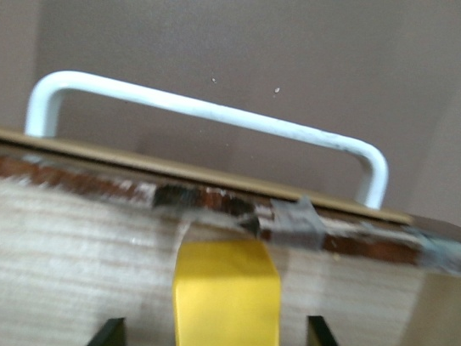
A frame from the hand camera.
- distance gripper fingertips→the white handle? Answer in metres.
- roughly 0.129 m
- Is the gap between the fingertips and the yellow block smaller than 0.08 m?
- yep
